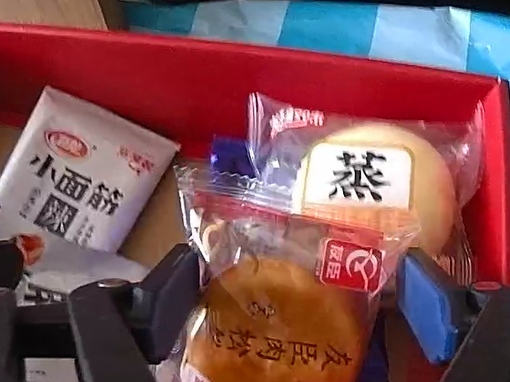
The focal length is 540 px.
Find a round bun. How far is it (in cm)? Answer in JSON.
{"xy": [277, 339], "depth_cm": 12.3}
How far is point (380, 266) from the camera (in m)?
0.132
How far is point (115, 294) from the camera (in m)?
0.096
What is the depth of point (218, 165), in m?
0.227
